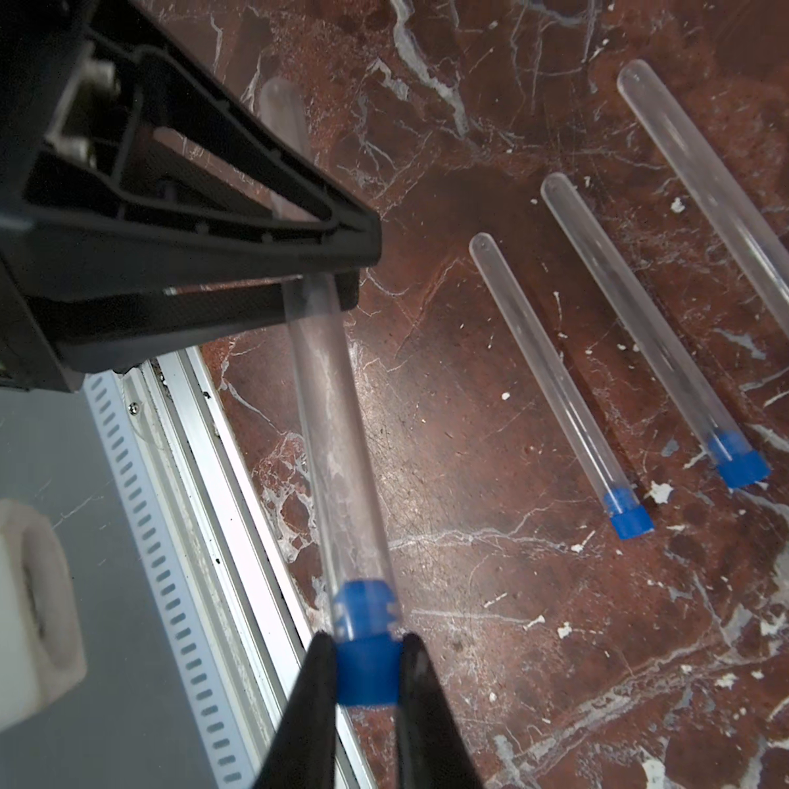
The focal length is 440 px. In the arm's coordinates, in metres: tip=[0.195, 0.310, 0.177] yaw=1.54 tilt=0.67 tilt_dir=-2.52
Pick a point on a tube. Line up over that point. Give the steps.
Tube: pixel (594, 453)
Going straight down, the gripper lands at: (364, 651)
Offset right in the picture ≈ 0.050 m
Offset up in the picture ≈ 0.034 m
Picture right, in the arm's axes = (cos(yaw), sin(yaw)) = (cos(1.54), sin(1.54)) = (0.031, 1.000)
Picture up, in the arm's axes = (-sin(yaw), cos(yaw)) = (-1.000, 0.031)
Move = offset right × picture right + offset up × picture up = 0.050 × (0.031, 1.000) + 0.034 × (-1.000, 0.031) = (-0.032, 0.051) m
Goal = tip + move = (0.195, 0.310) + (-0.032, 0.051) = (0.163, 0.361) m
Distance to move = √((-0.032)² + 0.051²) = 0.060 m
Lined up to begin with (within 0.02 m)? 0.060 ≥ 0.02, so no
